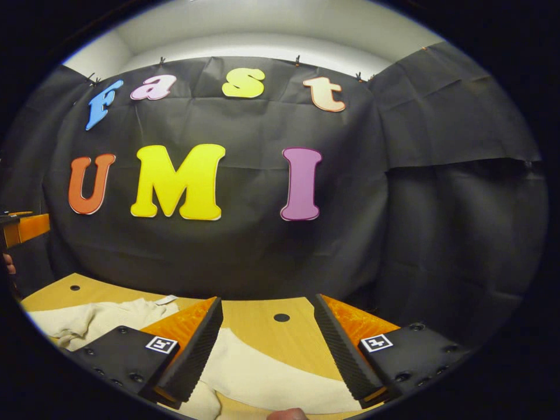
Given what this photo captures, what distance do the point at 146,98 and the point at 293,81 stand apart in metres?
0.699

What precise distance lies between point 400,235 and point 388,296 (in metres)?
0.279

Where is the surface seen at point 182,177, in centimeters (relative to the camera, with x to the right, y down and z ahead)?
(-33.2, -13.1, 57.1)

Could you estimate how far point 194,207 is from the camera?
580 mm

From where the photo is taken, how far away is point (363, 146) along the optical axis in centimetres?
74.7

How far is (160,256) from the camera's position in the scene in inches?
21.63

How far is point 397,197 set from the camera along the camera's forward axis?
65.7cm

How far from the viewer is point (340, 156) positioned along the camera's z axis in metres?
0.717

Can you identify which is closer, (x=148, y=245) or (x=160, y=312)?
(x=160, y=312)

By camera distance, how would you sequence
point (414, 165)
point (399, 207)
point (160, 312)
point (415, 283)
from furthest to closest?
1. point (399, 207)
2. point (414, 165)
3. point (415, 283)
4. point (160, 312)

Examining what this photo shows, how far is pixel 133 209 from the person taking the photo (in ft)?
1.729

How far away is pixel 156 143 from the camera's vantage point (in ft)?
1.813

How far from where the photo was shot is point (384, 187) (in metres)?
0.724

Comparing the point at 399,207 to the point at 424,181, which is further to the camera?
the point at 399,207

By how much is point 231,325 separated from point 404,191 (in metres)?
0.810

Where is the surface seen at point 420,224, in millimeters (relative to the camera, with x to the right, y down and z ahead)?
(501, 53, 524)

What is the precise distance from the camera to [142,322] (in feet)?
1.076

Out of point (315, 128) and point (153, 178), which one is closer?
point (153, 178)

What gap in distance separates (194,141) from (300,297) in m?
0.798

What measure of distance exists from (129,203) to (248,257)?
50.5 cm

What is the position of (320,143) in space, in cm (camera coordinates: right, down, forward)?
(16.6, -30.2, 69.6)

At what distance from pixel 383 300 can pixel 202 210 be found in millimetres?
805

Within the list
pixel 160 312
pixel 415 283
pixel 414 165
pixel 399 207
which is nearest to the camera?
pixel 160 312
